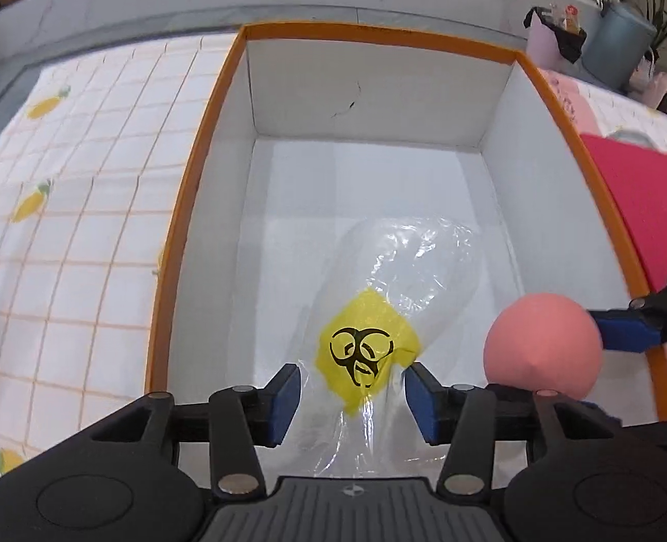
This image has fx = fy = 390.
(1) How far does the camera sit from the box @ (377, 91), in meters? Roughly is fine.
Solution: 0.28 meters
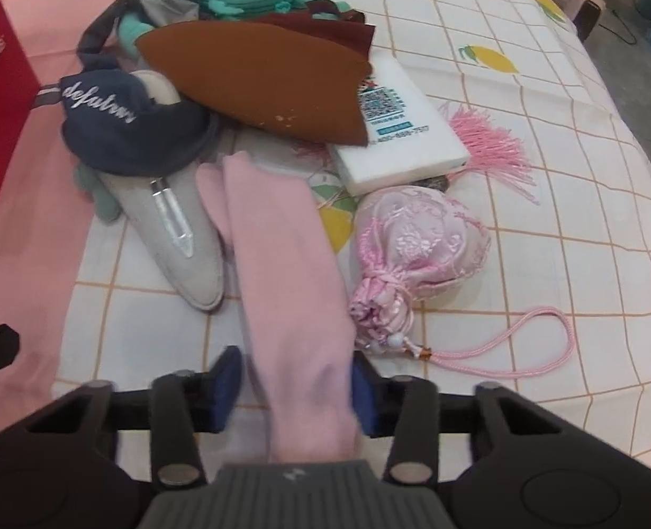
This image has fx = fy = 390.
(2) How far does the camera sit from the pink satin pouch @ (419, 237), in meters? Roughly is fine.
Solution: 0.17 meters
